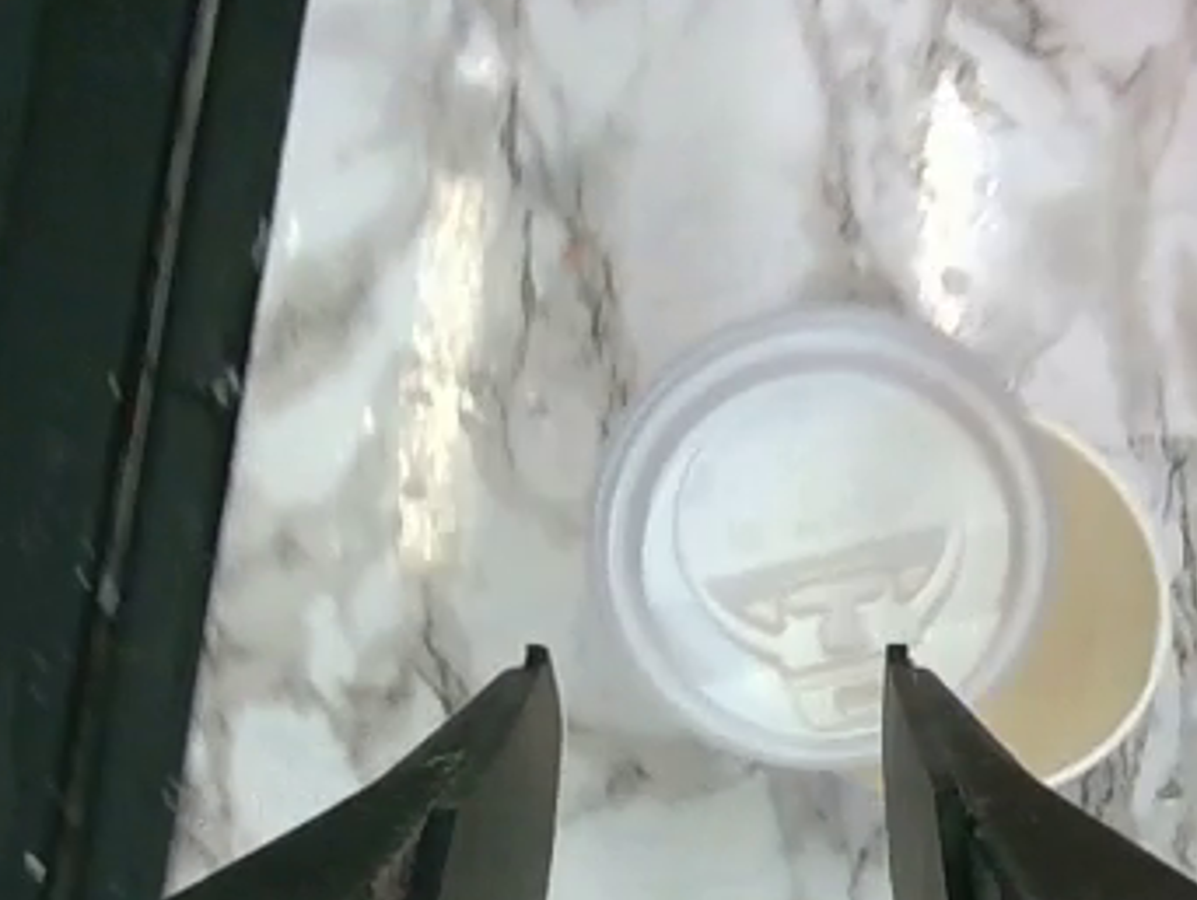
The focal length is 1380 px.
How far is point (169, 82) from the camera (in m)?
0.41
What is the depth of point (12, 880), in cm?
38.0
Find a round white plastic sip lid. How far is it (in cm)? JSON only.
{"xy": [820, 492], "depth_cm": 28.1}
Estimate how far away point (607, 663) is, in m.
0.39
